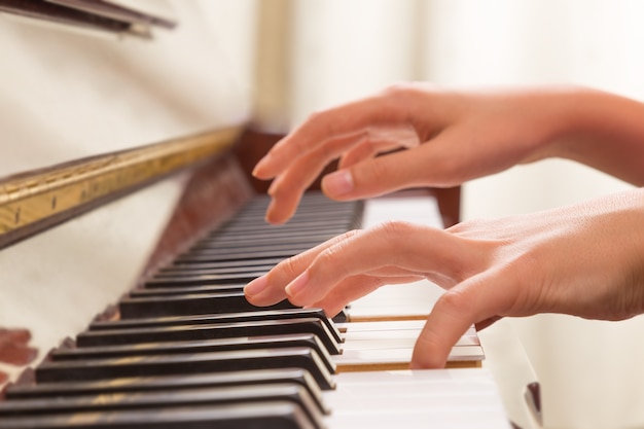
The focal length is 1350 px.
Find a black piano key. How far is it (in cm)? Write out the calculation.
Position in the image: (171, 384)
Opposite edges: (7, 390), (313, 381)
Size in pixels = sqrt((313 - 7)**2 + (390 - 381)**2) = 306 px
True size ~ 9.0 cm
Distance = focal length * true size / size in pixels = 1350 * 9.0 / 306 = 39.7 cm
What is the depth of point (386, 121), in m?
0.588
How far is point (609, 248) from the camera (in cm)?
45.6
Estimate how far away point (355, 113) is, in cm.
57.5
